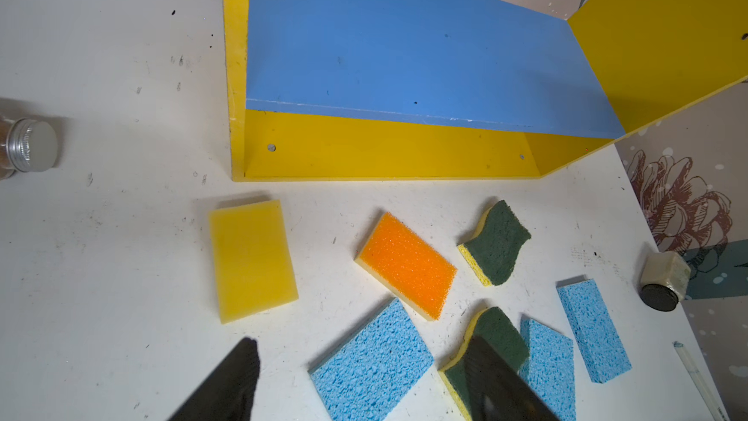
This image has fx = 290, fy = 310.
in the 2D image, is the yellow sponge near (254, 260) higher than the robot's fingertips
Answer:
Yes.
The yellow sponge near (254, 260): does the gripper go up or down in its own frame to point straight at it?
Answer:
Down.
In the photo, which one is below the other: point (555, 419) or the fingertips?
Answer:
Point (555, 419).
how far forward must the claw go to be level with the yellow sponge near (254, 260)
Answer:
6.3 inches.
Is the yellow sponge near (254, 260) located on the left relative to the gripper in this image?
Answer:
Yes.
